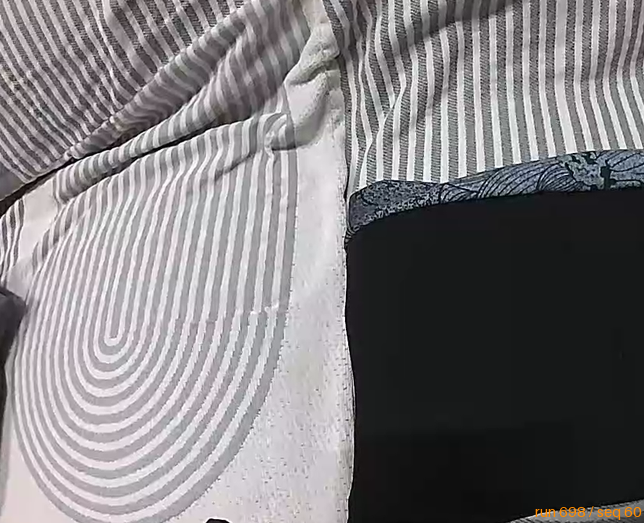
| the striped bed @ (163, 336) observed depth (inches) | 14.4 |
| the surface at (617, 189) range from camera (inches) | 9.0 |
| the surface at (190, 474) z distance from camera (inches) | 12.4 |
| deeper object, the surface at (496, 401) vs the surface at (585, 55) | surface at (585, 55) |
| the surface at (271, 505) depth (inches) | 11.6 |
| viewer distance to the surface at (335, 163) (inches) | 16.0 |
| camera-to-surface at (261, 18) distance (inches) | 14.4 |
